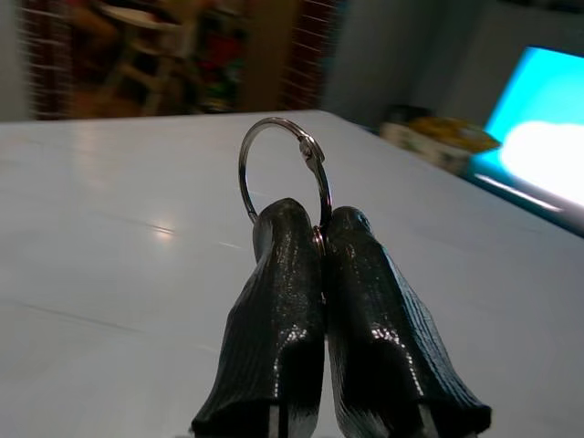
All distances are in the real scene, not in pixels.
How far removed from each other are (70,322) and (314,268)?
20.8 cm

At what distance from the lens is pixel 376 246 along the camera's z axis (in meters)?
0.077

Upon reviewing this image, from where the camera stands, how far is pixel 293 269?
0.068 m

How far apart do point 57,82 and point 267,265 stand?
3.286 ft

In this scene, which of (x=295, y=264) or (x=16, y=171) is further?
(x=16, y=171)

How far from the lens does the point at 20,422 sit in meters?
0.168

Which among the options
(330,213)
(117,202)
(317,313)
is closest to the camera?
(317,313)

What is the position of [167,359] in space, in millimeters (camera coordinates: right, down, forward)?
(-70, 82, 211)

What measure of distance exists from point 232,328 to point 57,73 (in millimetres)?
1008

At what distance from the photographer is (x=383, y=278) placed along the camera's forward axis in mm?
67

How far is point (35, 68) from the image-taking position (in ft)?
2.722

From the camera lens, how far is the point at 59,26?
2.695 feet

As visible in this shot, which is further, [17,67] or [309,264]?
[17,67]

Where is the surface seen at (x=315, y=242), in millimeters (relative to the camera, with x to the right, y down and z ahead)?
(5, 6, 84)

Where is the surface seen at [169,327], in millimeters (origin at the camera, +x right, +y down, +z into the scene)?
(-76, 70, 231)

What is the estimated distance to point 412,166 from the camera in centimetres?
86.9

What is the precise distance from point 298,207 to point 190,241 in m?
0.242

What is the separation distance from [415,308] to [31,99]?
3.432 feet

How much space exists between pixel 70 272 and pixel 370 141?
0.757m

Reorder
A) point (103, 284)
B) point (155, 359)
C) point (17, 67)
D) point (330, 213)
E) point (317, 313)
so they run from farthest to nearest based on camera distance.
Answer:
point (17, 67), point (103, 284), point (155, 359), point (330, 213), point (317, 313)

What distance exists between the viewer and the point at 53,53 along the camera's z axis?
83.2 cm

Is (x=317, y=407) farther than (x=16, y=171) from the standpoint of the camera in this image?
No

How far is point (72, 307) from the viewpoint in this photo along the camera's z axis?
0.755ft
